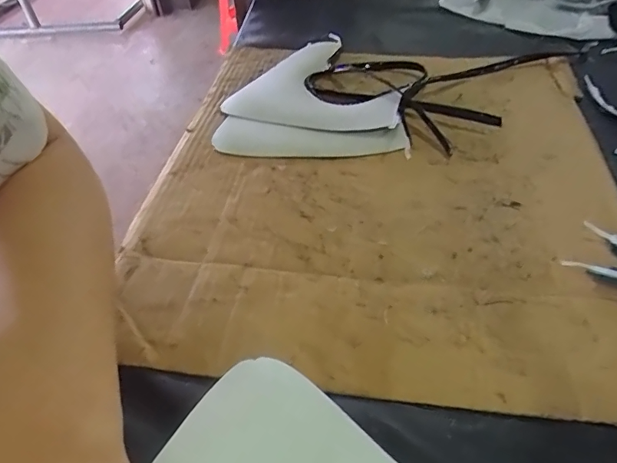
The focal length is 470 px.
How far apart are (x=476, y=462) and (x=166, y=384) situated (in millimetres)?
164

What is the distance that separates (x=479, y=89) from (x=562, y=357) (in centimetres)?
31.6

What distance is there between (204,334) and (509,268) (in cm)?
20.1

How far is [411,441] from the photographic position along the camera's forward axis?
0.766ft

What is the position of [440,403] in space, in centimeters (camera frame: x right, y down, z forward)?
(6.9, 9.0, 24.7)

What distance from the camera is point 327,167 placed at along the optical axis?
393 millimetres

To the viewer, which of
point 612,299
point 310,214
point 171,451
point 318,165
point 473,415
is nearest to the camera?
point 171,451

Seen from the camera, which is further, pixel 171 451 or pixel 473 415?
pixel 473 415

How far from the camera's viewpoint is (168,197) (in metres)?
0.370

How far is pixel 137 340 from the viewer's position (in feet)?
0.908

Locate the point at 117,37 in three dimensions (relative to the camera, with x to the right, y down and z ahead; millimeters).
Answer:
(-955, -966, 2346)

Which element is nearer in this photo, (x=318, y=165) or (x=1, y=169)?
(x=1, y=169)

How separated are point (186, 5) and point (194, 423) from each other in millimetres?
2697

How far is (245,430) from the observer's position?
0.760 ft

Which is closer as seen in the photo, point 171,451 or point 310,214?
point 171,451

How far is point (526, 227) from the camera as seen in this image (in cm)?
33.4

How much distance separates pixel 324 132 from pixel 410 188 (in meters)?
0.098

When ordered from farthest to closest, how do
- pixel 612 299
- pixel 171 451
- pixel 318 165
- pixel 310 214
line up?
pixel 318 165 → pixel 310 214 → pixel 612 299 → pixel 171 451

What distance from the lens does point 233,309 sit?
293 mm

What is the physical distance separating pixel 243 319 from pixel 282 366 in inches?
1.65

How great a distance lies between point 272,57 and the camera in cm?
54.9

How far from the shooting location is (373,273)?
1.021ft

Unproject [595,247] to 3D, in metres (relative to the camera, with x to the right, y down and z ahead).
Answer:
(0.195, 0.011, 0.319)
